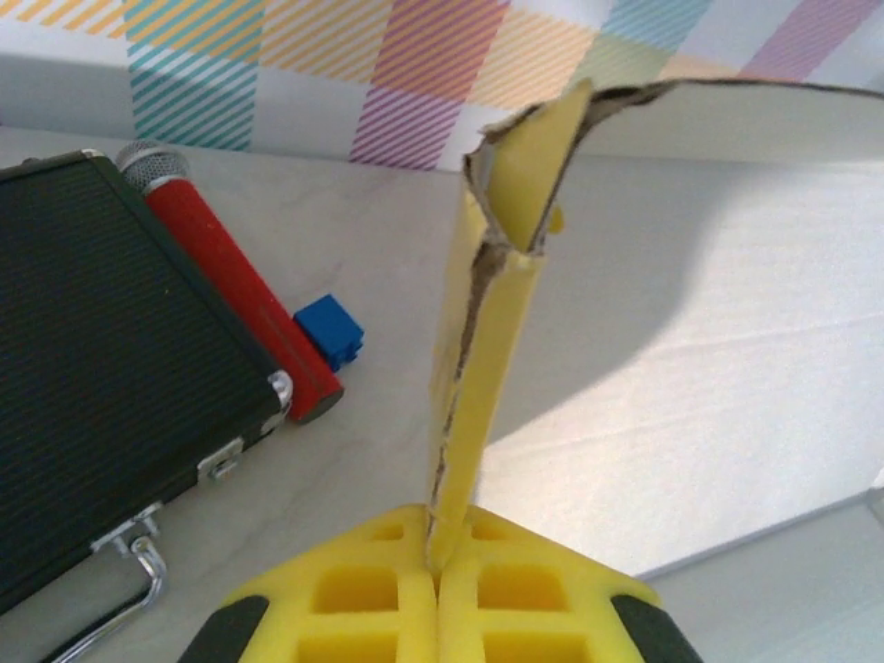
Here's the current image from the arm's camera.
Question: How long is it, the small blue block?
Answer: approx. 4.8 centimetres

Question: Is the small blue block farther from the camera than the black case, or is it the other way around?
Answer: the small blue block

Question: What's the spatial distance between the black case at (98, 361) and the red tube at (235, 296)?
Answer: approx. 9.4 centimetres

